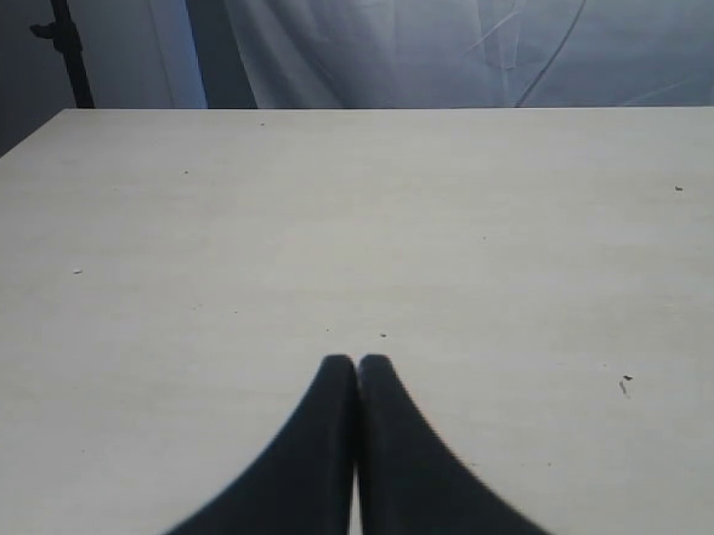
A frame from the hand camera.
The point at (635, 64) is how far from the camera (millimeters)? around 740 millimetres
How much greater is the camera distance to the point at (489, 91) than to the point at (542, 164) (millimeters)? around 235 millimetres
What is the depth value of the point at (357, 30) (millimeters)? around 793 millimetres
